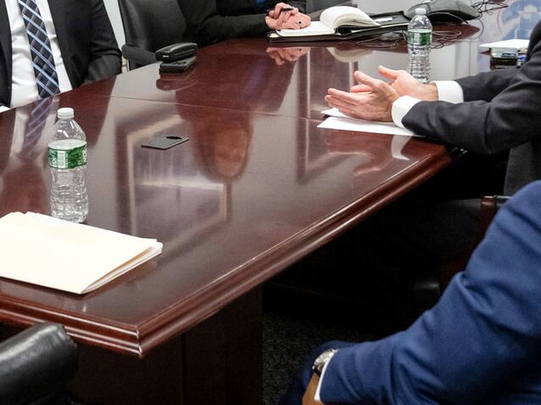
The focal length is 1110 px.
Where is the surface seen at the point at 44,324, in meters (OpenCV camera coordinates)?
(-0.33, 0.18, 1.63)

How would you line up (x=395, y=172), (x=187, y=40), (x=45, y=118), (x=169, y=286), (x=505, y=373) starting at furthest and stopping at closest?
(x=187, y=40) > (x=45, y=118) > (x=395, y=172) > (x=169, y=286) > (x=505, y=373)

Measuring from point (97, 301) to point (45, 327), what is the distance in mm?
112

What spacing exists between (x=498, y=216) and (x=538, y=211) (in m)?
0.08

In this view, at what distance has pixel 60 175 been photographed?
2129mm

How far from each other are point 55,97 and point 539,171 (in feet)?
4.43

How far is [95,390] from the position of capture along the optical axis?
7.41ft

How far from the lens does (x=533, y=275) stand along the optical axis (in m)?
1.34

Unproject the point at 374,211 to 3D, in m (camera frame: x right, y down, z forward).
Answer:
(0.20, 0.02, 2.17)

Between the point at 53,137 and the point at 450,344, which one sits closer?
the point at 450,344

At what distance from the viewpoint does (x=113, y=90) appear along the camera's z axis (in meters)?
3.19

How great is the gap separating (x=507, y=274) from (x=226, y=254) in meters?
0.62

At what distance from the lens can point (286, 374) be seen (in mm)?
2989

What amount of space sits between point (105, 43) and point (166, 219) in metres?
2.01

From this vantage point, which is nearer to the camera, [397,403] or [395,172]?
[397,403]

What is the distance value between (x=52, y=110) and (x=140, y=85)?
359mm

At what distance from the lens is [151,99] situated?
3.06m

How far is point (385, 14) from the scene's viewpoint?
14.1ft

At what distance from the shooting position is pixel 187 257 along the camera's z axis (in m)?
1.86

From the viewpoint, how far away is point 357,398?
1.63 metres

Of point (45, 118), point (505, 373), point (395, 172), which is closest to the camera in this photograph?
point (505, 373)

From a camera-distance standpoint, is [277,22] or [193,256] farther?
[277,22]

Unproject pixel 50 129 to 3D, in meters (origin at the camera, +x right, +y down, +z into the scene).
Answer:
(-0.55, -0.18, 2.75)
